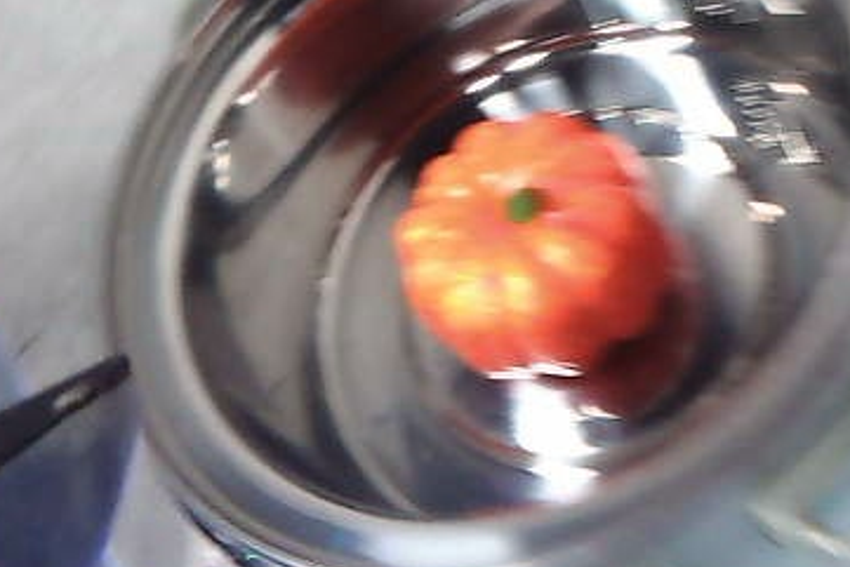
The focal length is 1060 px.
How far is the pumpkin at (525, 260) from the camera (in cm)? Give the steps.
Physical size: about 7.8 cm
Opposite edges: (439, 340), (635, 160)
Size in pixels = sqrt((635 - 439)^2 + (340 - 160)^2) = 266 px
Depth = focal length * physical size / size in pixels = 1060 * 7.8 / 266 = 31.1 cm
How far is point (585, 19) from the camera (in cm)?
37.5
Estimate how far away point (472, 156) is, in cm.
31.8
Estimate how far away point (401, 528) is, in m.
0.238
